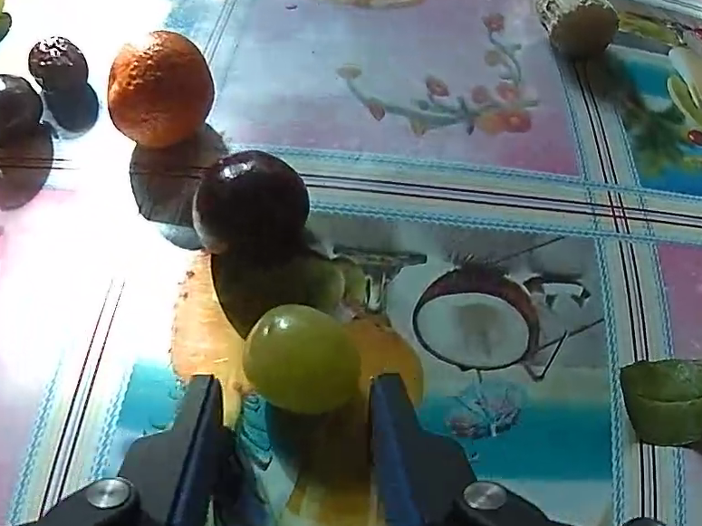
Which way along the image's horizontal axis does the green grape at pixel <302, 359> need to go to meet the wrinkled red date at pixel <59, 63>? Reply with left or right.
=> Left
Camera-relative depth: does the green grape at pixel <302, 359> move closer or farther to get to the wrinkled red date at pixel <59, 63>?
=> Farther
Which side of the image would the green grape at pixel <302, 359> move toward on its way to the green leaf at pixel <675, 400>, the left or the right?
=> Right
